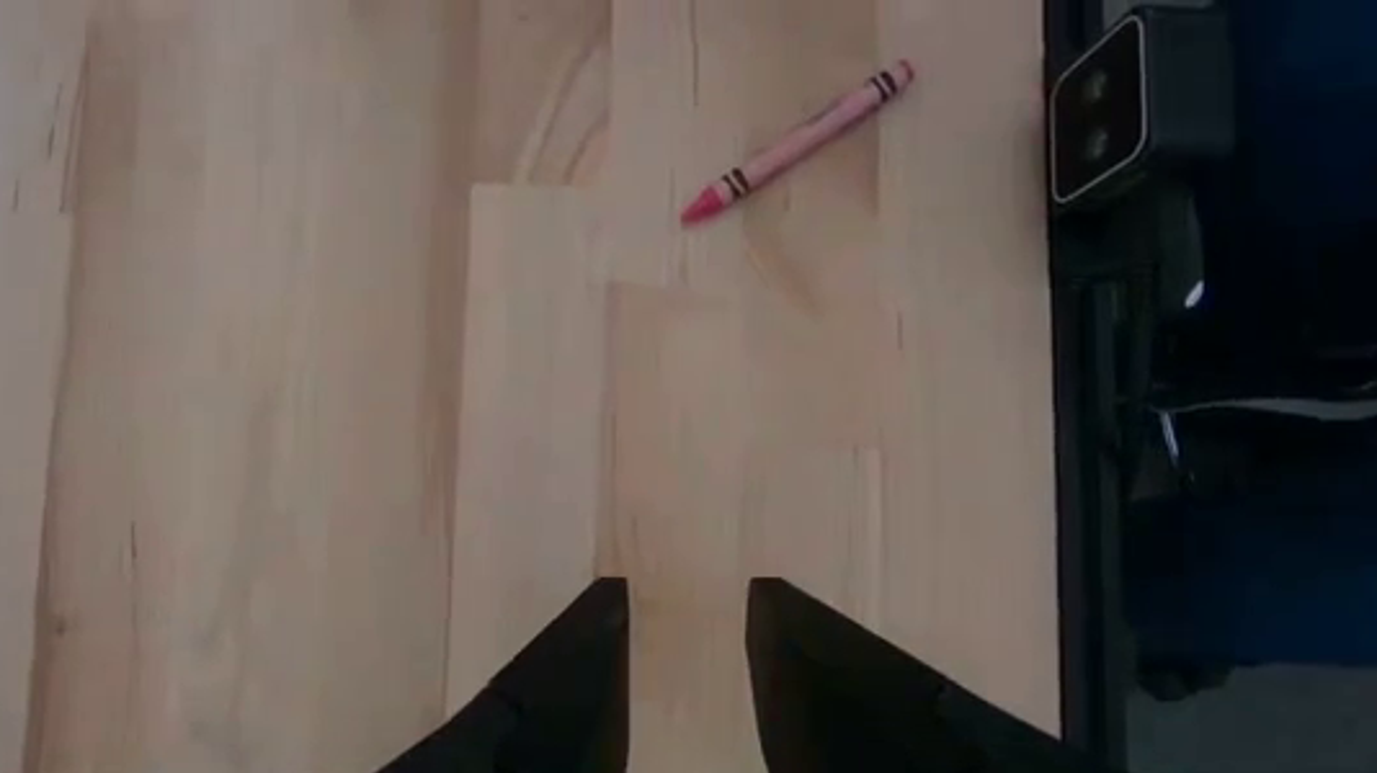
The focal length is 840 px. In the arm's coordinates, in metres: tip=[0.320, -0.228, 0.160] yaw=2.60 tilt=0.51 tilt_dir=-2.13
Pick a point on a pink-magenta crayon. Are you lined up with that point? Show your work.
Pink-magenta crayon: at (854, 106)
Spot straight below the gripper: (652, 611)
Offset right in the image ≈ 0.070 m
Offset up in the image ≈ 0.169 m
Image right, in the arm's axes = (cos(yaw), sin(yaw)) = (cos(2.60), sin(2.60)) = (-0.857, 0.516)
Image up, in the arm's axes = (-sin(yaw), cos(yaw)) = (-0.516, -0.857)
Move = offset right × image right + offset up × image up = 0.070 × (-0.857, 0.516) + 0.169 × (-0.516, -0.857) = (-0.147, -0.109) m
Target = tip + move = (0.320, -0.228) + (-0.147, -0.109) = (0.173, -0.337) m
Length of the move = √((-0.147)² + (-0.109)²) = 0.183 m
Lined up (within 0.02 m)? 0.183 ≥ 0.02, so no
